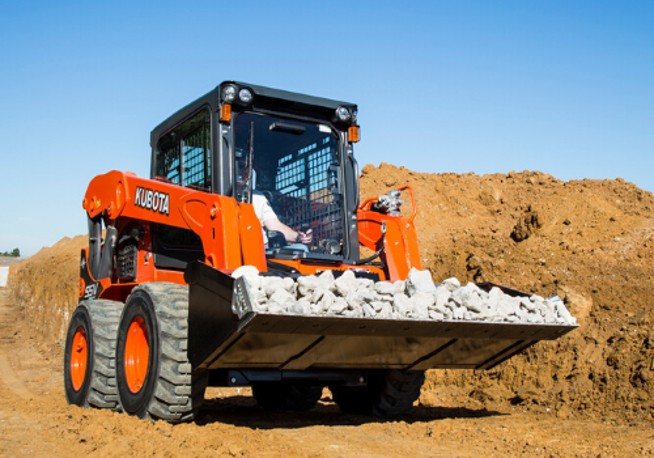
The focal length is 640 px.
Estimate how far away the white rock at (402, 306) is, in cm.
449.6
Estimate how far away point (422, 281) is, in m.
4.773
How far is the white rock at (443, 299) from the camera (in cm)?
469.1
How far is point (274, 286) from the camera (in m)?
4.219
